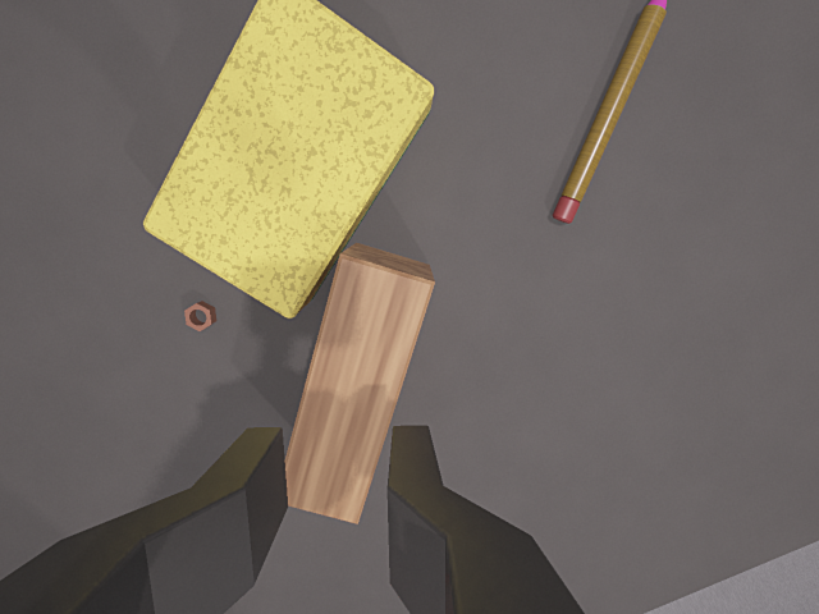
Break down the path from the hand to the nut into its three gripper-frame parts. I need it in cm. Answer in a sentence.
To land the fingertips on the nut, translate the gripper 9.3 cm to the left, 1.4 cm up and 11.5 cm forward.
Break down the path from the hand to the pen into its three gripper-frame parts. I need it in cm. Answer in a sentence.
To land the fingertips on the pen, translate the gripper 10.9 cm to the right, 11.4 cm up and 10.6 cm forward.
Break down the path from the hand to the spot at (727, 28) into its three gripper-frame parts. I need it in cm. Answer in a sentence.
To land the fingertips on the spot at (727, 28), translate the gripper 16.3 cm to the right, 15.1 cm up and 11.4 cm forward.
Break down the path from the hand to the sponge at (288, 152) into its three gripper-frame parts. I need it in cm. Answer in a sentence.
To land the fingertips on the sponge at (288, 152), translate the gripper 3.0 cm to the left, 9.2 cm up and 7.9 cm forward.
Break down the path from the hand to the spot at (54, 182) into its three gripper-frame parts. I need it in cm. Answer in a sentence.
To land the fingertips on the spot at (54, 182), translate the gripper 15.6 cm to the left, 8.3 cm up and 11.7 cm forward.
